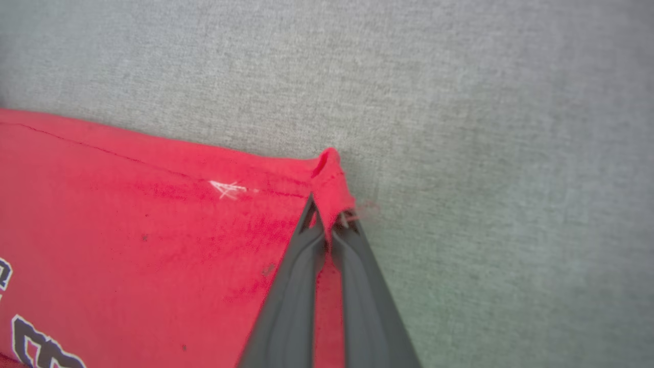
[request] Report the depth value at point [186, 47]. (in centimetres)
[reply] The camera is 14 centimetres from point [186, 47].
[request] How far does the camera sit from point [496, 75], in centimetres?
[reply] Somewhere near 10 centimetres.
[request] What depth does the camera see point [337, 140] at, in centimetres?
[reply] It's 11 centimetres away.
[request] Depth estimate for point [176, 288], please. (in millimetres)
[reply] 124 millimetres.
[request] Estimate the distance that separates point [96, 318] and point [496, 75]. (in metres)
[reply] Roughly 0.24 metres in a straight line.
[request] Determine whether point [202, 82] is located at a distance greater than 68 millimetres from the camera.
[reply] yes
